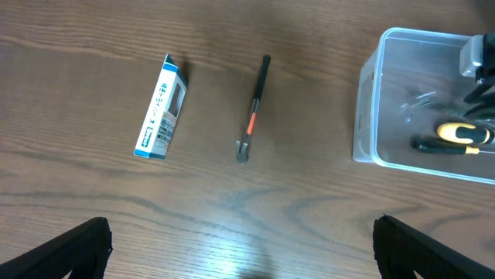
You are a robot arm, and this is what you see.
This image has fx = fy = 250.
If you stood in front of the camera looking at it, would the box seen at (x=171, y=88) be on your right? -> yes
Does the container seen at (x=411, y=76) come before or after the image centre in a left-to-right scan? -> after
